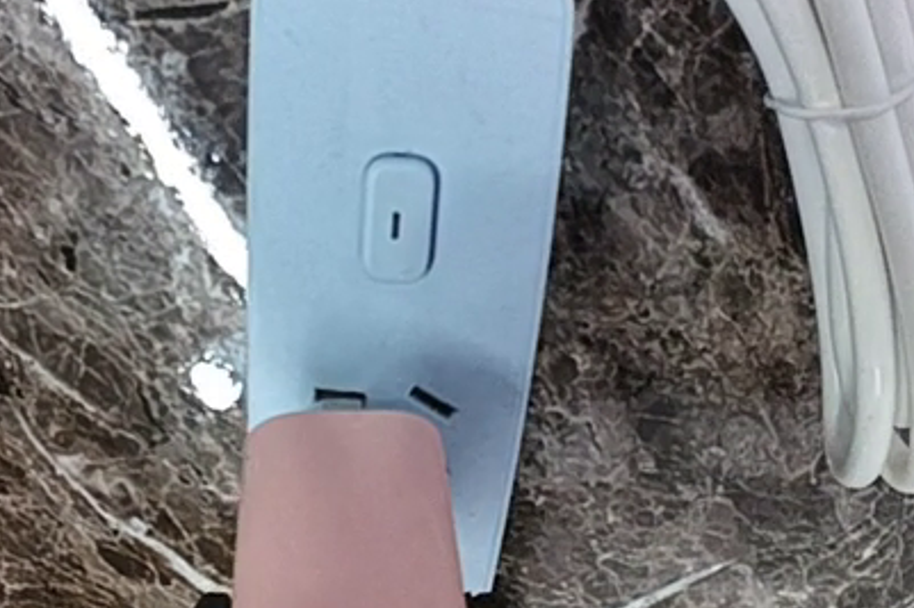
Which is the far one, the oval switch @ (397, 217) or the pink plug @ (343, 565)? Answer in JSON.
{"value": "oval switch"}
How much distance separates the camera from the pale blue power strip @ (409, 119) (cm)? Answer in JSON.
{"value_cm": 10.3}
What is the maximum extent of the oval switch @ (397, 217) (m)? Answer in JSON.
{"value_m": 0.018}
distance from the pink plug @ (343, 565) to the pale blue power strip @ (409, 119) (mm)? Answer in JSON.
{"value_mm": 57}
